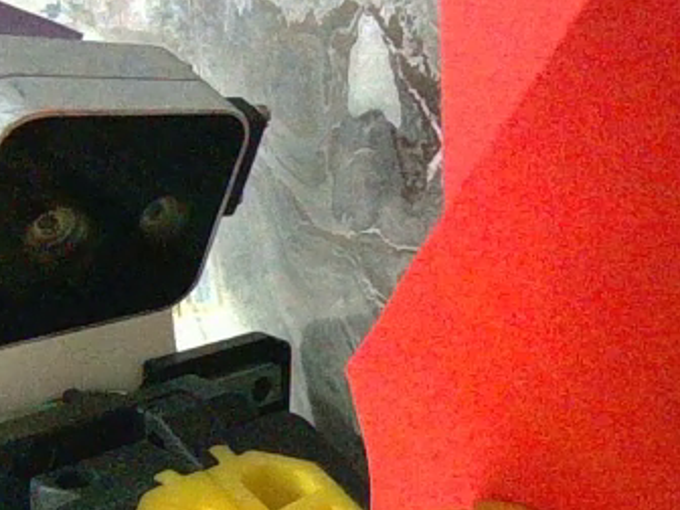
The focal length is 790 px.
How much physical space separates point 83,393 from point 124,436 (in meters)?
0.013

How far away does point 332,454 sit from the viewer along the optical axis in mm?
149

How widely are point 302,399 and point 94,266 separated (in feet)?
0.258

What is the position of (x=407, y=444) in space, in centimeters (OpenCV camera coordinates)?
(0.9, 2.4, 10.2)

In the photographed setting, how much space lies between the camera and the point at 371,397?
10.4 centimetres

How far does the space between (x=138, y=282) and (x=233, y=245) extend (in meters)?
0.101

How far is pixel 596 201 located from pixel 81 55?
92mm

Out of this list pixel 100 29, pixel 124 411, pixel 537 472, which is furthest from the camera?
pixel 100 29

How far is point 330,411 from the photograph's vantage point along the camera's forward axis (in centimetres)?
17.8

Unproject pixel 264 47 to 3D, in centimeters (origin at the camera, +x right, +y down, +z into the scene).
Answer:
(-1.7, -4.8, 18.7)

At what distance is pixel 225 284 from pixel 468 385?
0.591 feet

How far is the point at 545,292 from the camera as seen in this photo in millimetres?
71

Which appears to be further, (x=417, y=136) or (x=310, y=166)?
(x=310, y=166)

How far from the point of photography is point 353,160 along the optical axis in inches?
5.76

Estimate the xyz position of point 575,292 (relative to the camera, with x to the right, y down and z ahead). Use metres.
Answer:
(0.021, 0.003, 0.068)

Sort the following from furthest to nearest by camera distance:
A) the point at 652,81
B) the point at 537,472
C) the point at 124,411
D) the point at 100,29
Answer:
1. the point at 100,29
2. the point at 124,411
3. the point at 537,472
4. the point at 652,81

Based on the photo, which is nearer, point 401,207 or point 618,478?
point 618,478

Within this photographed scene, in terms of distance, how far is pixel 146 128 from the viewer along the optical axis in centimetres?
12.3

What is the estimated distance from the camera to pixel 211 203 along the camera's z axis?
14.2 cm

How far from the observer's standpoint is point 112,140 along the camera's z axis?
12.0 cm

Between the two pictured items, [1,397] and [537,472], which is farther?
[1,397]

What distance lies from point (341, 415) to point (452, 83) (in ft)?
0.304

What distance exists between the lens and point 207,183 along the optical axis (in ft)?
0.454
